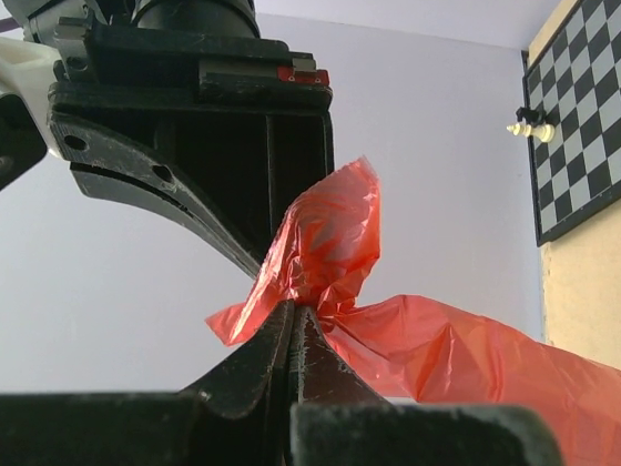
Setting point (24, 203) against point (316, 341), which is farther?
point (24, 203)

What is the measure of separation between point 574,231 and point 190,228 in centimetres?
56.4

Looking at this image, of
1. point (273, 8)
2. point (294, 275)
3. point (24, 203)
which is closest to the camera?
point (294, 275)

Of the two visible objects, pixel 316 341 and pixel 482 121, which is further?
pixel 482 121

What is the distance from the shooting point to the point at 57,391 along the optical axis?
583 mm

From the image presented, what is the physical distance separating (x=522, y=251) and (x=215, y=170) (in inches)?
25.40

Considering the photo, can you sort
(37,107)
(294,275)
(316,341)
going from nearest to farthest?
(316,341) < (294,275) < (37,107)

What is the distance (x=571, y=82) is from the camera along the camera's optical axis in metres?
0.592

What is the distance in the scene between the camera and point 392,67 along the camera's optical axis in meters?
0.809

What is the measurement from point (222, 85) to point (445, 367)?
0.131m

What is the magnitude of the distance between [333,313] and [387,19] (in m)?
0.807

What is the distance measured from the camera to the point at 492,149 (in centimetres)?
75.6

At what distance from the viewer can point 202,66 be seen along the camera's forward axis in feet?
0.513

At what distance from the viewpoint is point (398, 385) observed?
155 mm

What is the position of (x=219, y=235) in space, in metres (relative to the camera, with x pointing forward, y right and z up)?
(0.165, -0.035, -0.001)

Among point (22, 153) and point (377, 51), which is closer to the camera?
point (22, 153)

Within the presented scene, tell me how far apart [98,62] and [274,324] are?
0.359ft

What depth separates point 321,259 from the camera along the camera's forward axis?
14.6 cm

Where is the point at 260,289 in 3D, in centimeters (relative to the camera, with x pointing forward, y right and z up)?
(14.7, -1.7, -1.9)

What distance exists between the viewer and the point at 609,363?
1.550 feet

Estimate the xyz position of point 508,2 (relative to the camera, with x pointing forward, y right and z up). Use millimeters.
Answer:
(747, 344, 400)

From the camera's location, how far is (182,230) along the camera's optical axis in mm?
667

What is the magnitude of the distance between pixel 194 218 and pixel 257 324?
0.051m
